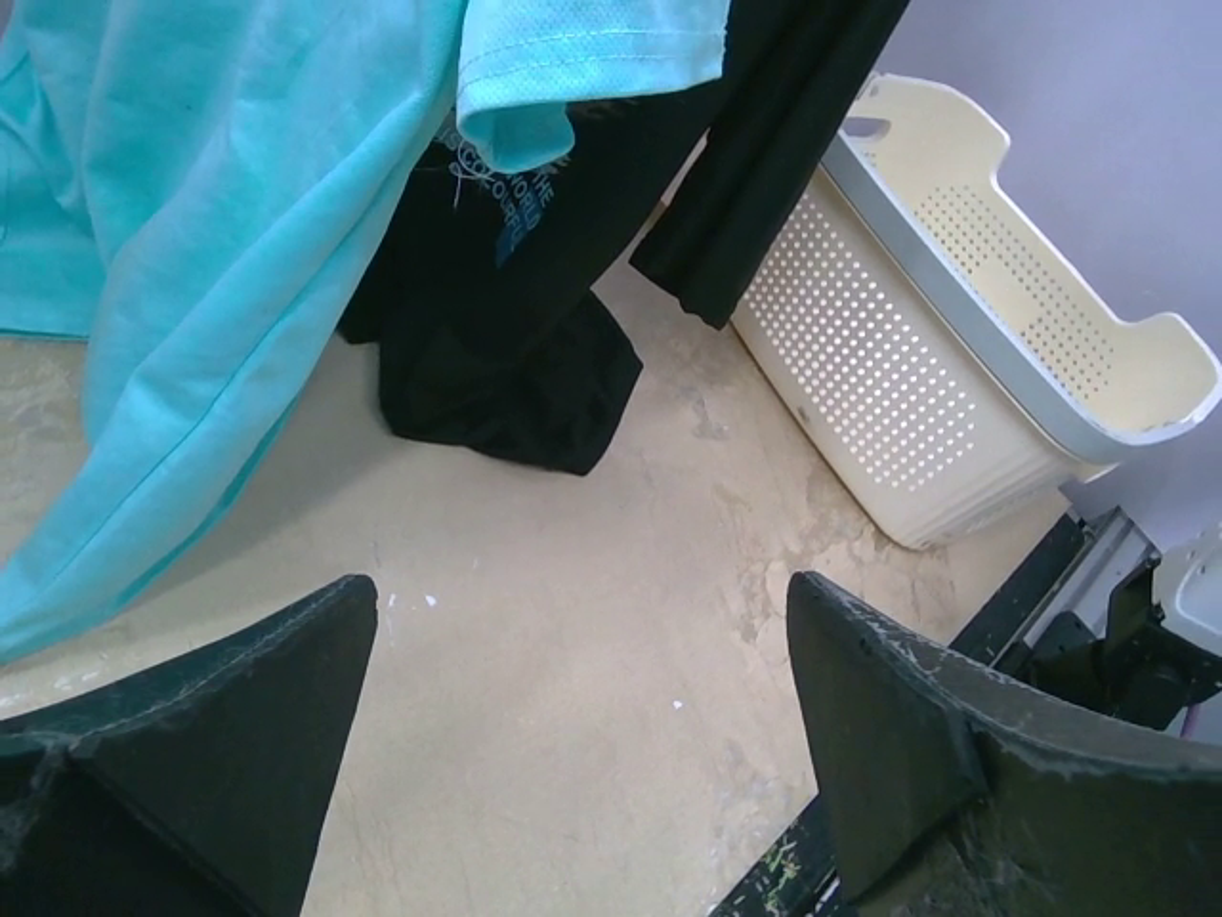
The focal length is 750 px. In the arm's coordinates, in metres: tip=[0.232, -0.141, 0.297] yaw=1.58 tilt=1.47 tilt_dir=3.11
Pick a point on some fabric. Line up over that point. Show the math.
Fabric: pixel (210, 157)
Where the gripper would land: (376, 836)
Offset right in the image ≈ -0.137 m
Offset up in the image ≈ 0.229 m
Image right, in the arm's axes = (cos(yaw), sin(yaw)) = (cos(1.58), sin(1.58)) = (-0.009, 1.000)
Image up, in the arm's axes = (-sin(yaw), cos(yaw)) = (-1.000, -0.009)
Move = offset right · image right + offset up · image up = -0.137 · (-0.009, 1.000) + 0.229 · (-1.000, -0.009) = (-0.228, -0.139) m
Target = tip + move = (0.232, -0.141) + (-0.228, -0.139) = (0.004, -0.280) m
Distance to move = √((-0.228)² + (-0.139)²) = 0.267 m
Lined up before the move (within 0.02 m)? 0.267 ≥ 0.02, so no
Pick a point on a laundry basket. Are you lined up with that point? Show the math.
Laundry basket: pixel (944, 354)
Where the gripper would land: (376, 836)
Offset right in the image ≈ 0.307 m
Offset up in the image ≈ 0.296 m
Image right, in the arm's axes = (cos(yaw), sin(yaw)) = (cos(1.58), sin(1.58)) = (-0.009, 1.000)
Image up, in the arm's axes = (-sin(yaw), cos(yaw)) = (-1.000, -0.009)
Move = offset right · image right + offset up · image up = 0.307 · (-0.009, 1.000) + 0.296 · (-1.000, -0.009) = (-0.299, 0.304) m
Target = tip + move = (0.232, -0.141) + (-0.299, 0.304) = (-0.067, 0.163) m
Distance to move = √((-0.299)² + 0.304²) = 0.426 m
Lined up (within 0.02 m)? 0.426 ≥ 0.02, so no
